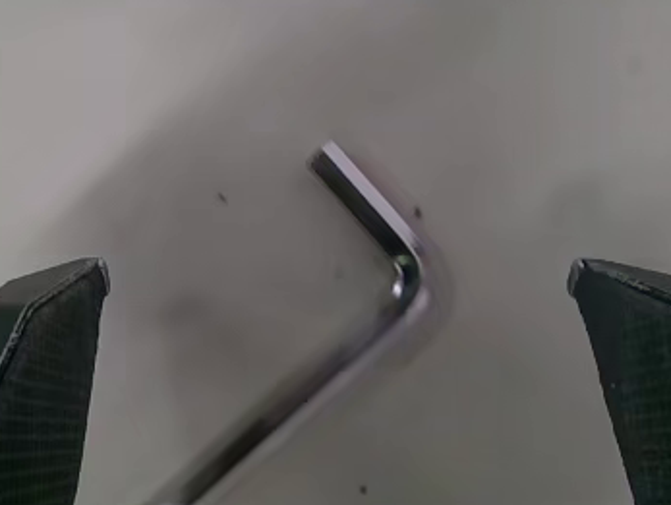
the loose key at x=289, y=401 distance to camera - 11 centimetres
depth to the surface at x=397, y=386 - 11 centimetres
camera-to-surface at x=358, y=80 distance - 12 centimetres
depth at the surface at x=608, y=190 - 12 centimetres
